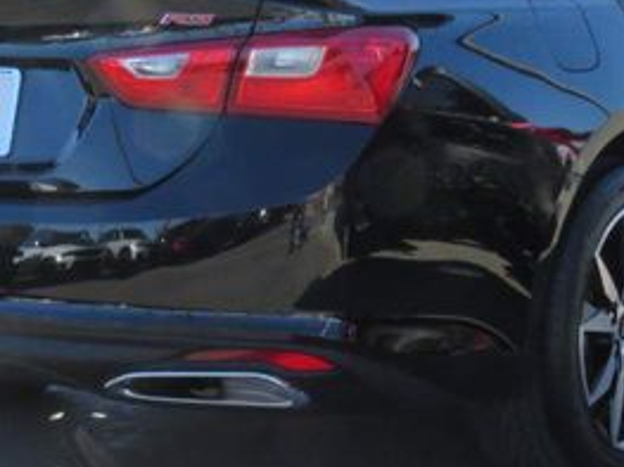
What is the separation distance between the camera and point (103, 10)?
3751 mm

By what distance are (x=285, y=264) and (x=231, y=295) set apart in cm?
12

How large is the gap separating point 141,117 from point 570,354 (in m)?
1.11

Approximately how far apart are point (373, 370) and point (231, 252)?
0.39 meters

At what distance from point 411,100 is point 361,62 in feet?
0.46

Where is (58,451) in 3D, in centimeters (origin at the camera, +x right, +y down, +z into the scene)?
(-65, 56, 487)

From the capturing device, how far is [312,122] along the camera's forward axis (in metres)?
3.66

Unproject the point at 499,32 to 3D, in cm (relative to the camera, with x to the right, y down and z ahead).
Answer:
(40, -43, 401)

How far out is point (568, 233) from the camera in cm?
413

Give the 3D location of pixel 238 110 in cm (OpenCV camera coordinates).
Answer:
(-14, -24, 366)

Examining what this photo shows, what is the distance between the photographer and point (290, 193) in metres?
3.64

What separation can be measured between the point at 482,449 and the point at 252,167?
104cm

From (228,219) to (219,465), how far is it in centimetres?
124

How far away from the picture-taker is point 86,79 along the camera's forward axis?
3740mm

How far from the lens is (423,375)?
388 cm

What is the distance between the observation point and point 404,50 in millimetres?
3761

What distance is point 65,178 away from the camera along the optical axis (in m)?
3.73

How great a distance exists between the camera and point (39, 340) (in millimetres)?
3753
